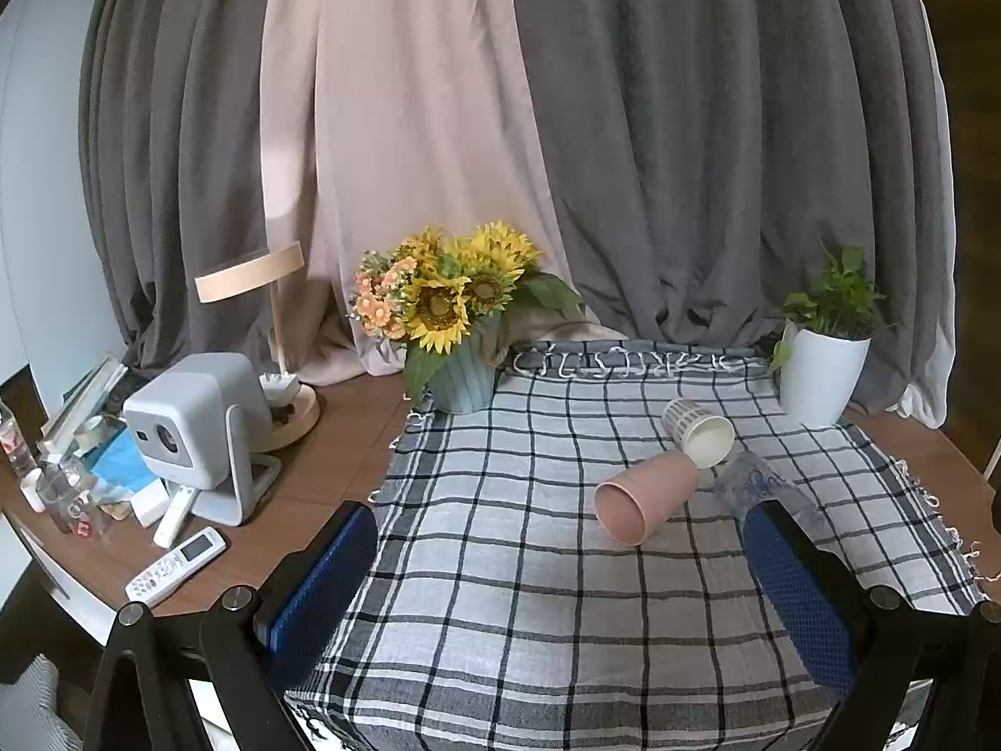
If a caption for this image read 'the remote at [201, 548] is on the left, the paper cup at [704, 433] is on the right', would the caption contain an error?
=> No
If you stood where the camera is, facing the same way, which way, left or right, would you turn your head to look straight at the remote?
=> Left
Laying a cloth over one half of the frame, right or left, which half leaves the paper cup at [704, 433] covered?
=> Right
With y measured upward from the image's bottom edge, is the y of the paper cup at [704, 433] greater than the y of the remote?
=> Yes
